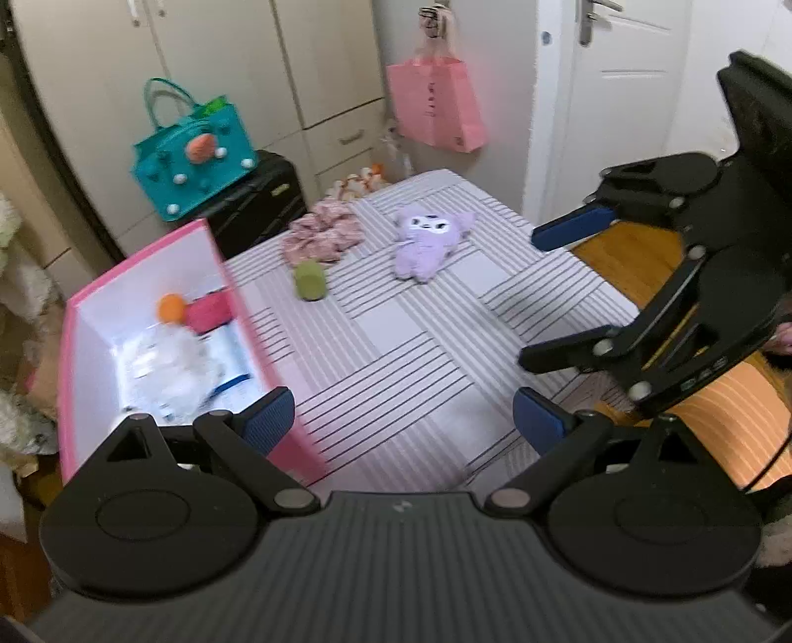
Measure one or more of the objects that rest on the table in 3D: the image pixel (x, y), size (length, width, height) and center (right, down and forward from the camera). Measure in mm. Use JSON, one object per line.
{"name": "green cylinder", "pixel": [309, 275], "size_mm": [34, 32, 34], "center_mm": [-94, -44, 411]}
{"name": "purple plush toy", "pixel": [425, 238], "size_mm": [143, 91, 36], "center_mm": [46, -106, 440]}

